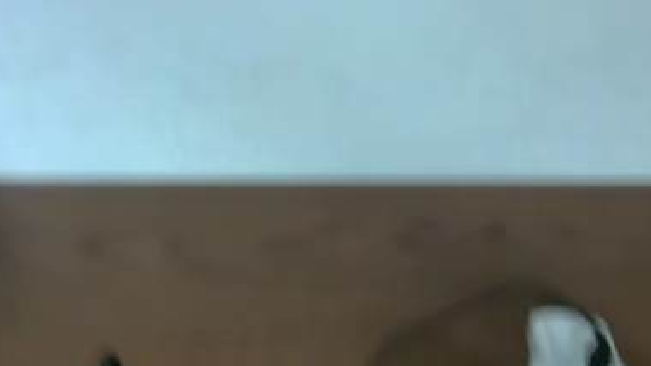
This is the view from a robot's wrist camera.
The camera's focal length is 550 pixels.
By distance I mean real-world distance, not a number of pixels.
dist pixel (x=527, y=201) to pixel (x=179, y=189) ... 39.2cm
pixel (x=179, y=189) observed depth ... 65.6cm
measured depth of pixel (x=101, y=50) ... 58.6cm
